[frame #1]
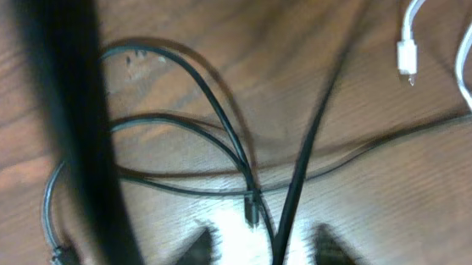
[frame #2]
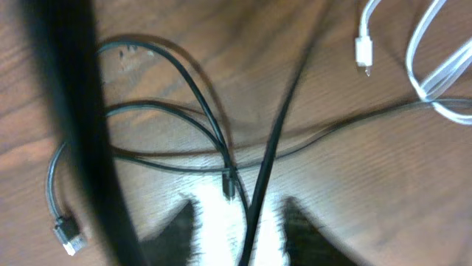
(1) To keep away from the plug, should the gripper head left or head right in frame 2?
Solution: Right
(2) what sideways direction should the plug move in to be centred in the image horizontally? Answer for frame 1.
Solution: Right
